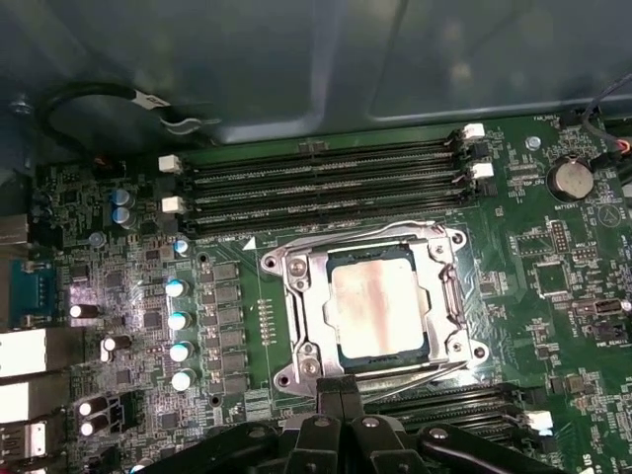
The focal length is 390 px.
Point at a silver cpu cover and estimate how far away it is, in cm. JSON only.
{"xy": [365, 308], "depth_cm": 18.1}
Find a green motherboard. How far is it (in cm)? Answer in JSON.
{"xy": [543, 259], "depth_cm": 19.8}
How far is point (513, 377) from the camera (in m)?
0.187
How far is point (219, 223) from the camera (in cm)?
18.9
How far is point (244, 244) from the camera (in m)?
0.192
